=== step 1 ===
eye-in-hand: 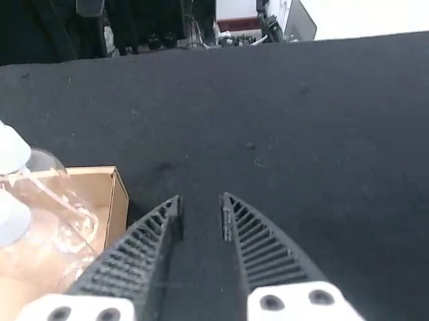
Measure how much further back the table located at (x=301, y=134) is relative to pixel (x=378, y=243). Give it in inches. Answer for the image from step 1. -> 2.3
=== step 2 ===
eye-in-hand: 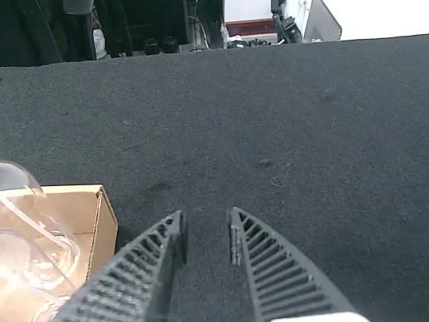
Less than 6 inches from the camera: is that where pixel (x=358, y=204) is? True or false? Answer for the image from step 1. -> false
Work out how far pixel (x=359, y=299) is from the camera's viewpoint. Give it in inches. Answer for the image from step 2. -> 8.7
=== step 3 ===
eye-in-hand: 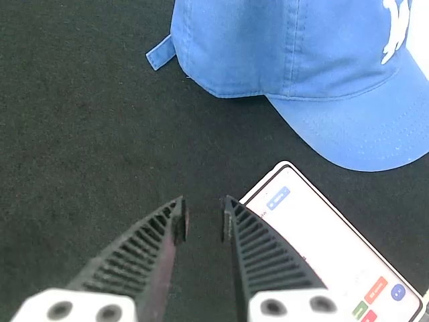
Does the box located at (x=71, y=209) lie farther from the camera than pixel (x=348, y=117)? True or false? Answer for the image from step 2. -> false
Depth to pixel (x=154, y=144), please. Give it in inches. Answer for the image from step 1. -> 11.5
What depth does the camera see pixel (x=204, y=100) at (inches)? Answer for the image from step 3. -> 10.0
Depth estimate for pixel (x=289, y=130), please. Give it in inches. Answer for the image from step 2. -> 12.0
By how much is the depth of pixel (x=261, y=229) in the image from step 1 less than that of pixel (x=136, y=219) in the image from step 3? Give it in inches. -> 5.0
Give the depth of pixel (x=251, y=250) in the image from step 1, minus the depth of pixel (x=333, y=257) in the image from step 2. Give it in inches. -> -5.5
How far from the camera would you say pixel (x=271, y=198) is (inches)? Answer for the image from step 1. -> 10.1
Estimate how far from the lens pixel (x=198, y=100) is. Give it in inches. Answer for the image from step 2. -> 13.1
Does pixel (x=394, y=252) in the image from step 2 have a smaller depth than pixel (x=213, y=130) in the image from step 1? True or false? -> true
